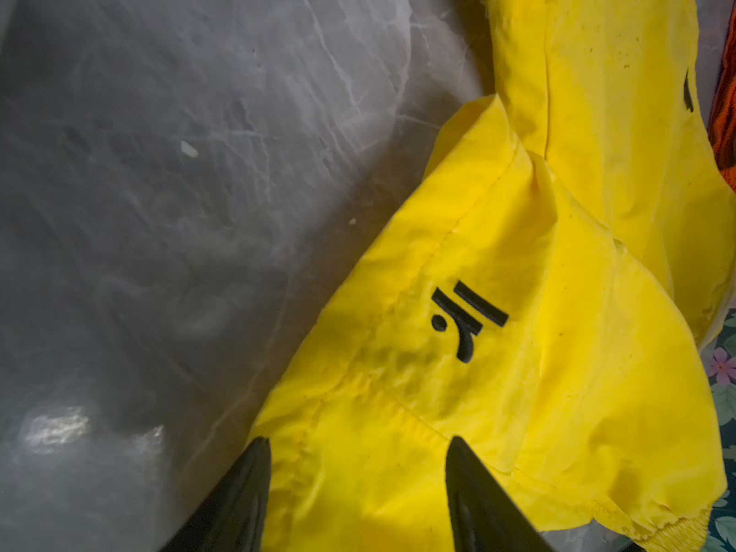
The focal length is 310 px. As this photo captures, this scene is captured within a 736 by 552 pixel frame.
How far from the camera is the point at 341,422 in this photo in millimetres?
122

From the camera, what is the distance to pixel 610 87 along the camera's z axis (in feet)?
0.66

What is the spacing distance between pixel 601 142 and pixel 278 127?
0.19 metres

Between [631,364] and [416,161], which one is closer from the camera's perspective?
[416,161]

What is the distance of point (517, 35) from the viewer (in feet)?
0.50

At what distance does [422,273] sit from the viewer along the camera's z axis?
13.1 cm

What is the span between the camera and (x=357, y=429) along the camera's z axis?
126mm

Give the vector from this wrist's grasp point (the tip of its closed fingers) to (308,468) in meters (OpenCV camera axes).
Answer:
(-0.020, 0.017, 0.022)

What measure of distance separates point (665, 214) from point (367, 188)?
0.33 metres

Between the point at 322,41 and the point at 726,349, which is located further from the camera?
the point at 726,349

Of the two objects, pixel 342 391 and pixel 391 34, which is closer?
pixel 342 391

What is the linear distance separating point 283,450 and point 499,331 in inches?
4.10

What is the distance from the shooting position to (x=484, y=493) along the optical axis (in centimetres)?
6.9

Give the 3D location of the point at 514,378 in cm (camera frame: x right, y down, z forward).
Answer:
(7.2, 4.8, 15.4)

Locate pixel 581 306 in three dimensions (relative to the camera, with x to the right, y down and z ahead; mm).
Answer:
(120, 16, 176)

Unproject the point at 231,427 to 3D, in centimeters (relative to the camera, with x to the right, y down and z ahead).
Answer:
(-5.7, 6.0, 12.7)

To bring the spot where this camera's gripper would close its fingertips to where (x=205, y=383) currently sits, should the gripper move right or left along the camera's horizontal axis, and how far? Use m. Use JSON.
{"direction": "left", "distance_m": 0.061}

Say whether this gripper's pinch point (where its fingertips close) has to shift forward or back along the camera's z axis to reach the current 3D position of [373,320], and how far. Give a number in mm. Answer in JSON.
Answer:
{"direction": "forward", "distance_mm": 30}

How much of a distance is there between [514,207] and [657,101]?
192 millimetres

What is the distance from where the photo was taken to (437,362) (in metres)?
0.14

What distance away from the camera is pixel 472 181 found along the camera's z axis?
0.444 ft

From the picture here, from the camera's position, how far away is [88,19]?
0.298ft

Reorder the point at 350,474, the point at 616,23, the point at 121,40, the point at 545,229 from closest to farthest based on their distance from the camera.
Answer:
the point at 121,40, the point at 350,474, the point at 545,229, the point at 616,23

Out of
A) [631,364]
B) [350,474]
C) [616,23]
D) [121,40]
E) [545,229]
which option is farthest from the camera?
[631,364]

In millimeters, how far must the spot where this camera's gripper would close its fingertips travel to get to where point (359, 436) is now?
35

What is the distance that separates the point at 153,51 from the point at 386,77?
9.2 centimetres

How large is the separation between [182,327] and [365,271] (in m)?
0.07
